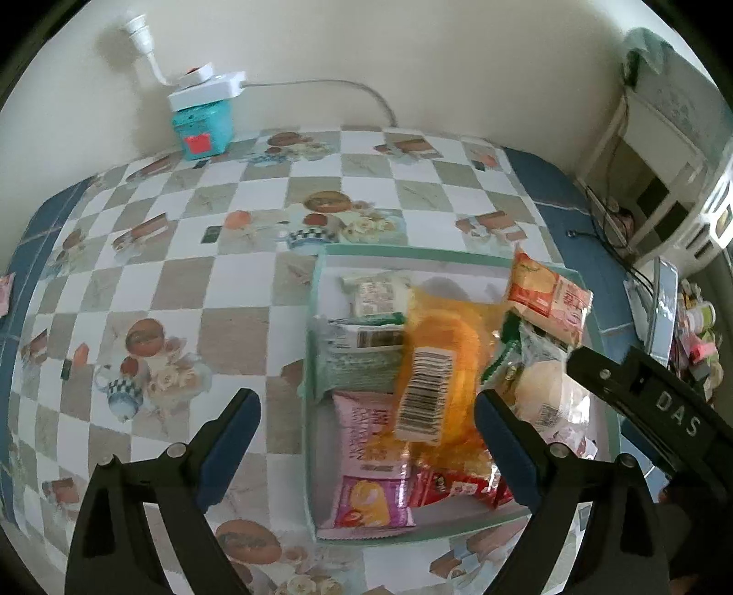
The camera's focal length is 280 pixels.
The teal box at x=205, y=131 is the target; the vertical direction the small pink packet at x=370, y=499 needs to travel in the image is up.
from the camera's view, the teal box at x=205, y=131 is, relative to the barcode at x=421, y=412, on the left.
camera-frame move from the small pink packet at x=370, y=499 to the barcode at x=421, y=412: 1.0 inches to the right, 2.5 inches up and 0.4 inches back
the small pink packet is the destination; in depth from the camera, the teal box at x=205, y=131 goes closer
